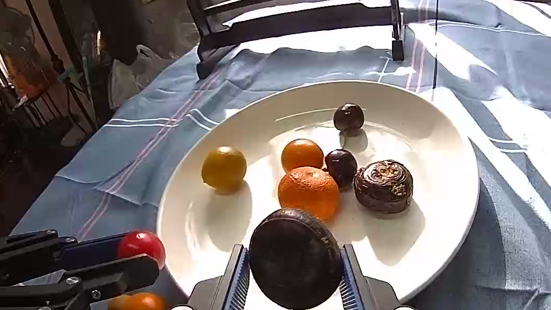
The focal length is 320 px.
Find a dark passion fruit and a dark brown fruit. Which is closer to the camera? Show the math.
Dark passion fruit: pixel (293, 254), depth ≈ 11.0 cm
Dark brown fruit: pixel (384, 185), depth ≈ 21.7 cm
Comparison: 11.0 < 21.7
Closer: dark passion fruit
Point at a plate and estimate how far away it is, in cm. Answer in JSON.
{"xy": [404, 249], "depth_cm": 20.4}
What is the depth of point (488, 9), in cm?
49.0
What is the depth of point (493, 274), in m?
0.17
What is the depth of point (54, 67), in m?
1.74
